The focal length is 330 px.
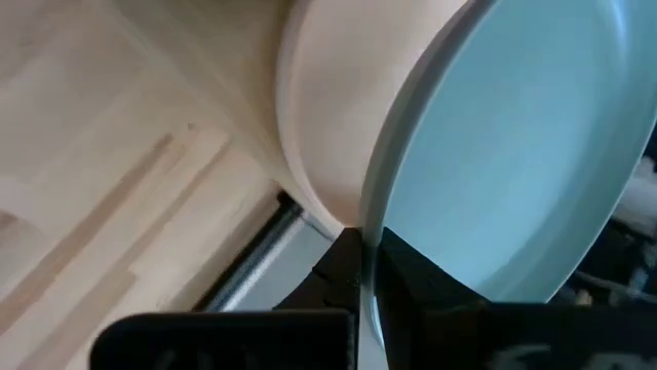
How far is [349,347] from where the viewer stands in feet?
0.124

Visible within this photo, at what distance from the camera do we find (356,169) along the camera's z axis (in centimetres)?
20.2

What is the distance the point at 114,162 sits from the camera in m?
0.259

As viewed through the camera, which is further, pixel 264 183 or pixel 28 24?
pixel 264 183

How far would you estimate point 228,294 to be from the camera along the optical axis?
360 mm

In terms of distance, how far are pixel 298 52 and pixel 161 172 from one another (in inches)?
7.64

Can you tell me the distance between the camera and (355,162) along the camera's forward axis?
199mm

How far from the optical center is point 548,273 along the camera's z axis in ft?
0.625

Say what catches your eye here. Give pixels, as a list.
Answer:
- peach plate (329, 113)

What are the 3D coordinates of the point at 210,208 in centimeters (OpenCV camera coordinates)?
(-11.7, 2.1, 32.3)

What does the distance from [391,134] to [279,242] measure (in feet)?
0.981

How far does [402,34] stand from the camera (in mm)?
181

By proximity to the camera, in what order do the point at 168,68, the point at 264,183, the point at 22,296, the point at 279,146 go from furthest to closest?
the point at 264,183 > the point at 22,296 > the point at 279,146 > the point at 168,68

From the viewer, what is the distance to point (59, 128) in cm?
23.1

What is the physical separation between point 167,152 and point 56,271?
125 mm

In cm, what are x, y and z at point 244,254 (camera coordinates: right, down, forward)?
(-9.5, 7.4, 36.1)

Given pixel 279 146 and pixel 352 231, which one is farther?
pixel 279 146

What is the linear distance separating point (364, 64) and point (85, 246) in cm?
26.0
